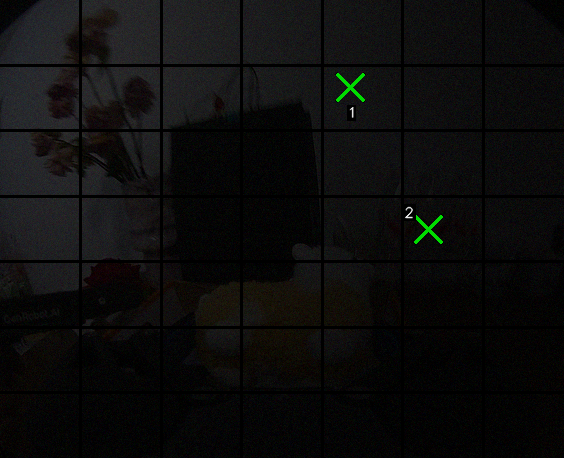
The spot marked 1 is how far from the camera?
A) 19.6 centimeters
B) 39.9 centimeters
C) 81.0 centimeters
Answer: B)
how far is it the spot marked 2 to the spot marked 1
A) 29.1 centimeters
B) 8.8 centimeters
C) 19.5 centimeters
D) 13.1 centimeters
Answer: A)
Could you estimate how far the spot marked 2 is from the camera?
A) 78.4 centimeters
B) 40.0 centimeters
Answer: B)
